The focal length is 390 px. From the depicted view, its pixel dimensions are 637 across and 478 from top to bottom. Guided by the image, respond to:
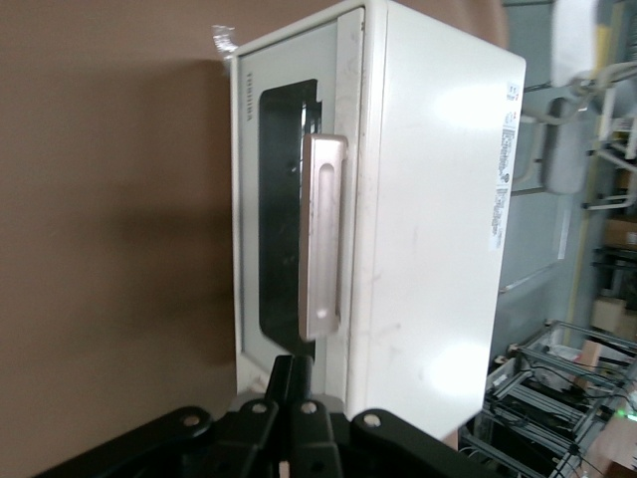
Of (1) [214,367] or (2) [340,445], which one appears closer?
(2) [340,445]

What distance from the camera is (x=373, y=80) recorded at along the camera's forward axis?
0.757 ft

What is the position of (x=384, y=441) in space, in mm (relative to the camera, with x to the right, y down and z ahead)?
(15, 49, 93)

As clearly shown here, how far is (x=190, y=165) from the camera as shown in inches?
14.69

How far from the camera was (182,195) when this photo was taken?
374mm

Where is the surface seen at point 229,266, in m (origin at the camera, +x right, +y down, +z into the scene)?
(-0.102, 0.029, 0.420)

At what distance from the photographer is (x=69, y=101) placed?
0.991 ft

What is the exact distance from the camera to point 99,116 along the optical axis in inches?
12.47

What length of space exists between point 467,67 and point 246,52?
19.0 cm

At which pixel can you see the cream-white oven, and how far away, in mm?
[419, 219], 280 mm

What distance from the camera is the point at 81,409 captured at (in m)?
0.346

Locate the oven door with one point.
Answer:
[283, 209]

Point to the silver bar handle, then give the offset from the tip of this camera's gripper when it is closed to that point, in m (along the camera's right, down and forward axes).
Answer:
(322, 233), offset (0.010, -0.057, 0.089)

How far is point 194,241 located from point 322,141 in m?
0.210

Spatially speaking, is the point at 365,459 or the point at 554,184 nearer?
the point at 365,459

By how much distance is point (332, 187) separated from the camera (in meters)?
0.243

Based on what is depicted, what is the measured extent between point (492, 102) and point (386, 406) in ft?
0.858

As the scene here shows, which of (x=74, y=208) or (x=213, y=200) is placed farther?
(x=213, y=200)

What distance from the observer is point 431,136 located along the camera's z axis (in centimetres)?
27.3

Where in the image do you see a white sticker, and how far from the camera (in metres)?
(504, 163), 0.350 metres

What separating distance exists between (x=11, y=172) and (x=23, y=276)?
3.20 inches
